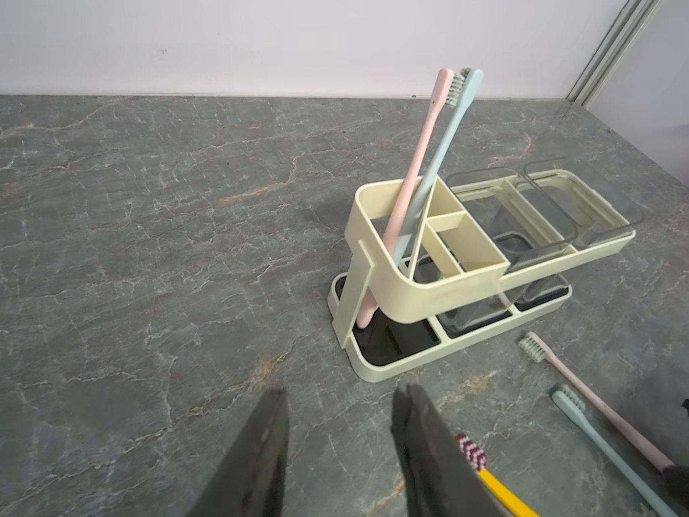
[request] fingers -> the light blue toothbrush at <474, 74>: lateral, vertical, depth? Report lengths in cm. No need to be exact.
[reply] right: 9cm / up: 6cm / forward: 17cm
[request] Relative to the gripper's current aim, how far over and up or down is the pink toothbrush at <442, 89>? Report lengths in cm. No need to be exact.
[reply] right: 7cm / up: 5cm
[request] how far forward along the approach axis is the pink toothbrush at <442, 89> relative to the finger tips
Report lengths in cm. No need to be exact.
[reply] 17cm
